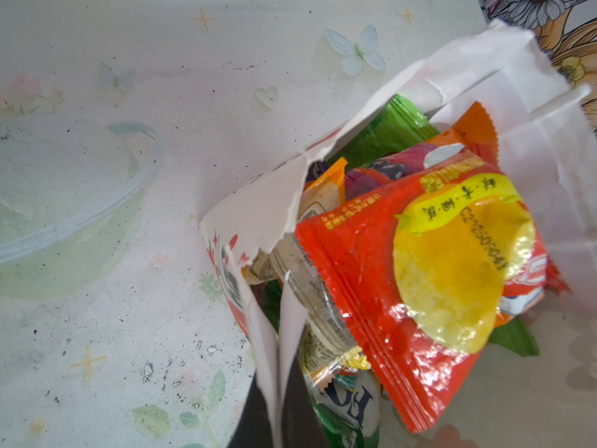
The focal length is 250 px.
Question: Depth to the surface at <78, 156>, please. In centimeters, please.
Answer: 27.2 cm

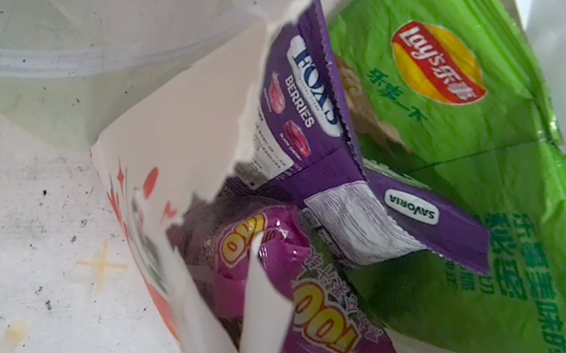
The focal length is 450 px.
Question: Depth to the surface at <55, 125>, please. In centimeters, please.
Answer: 29.9 cm

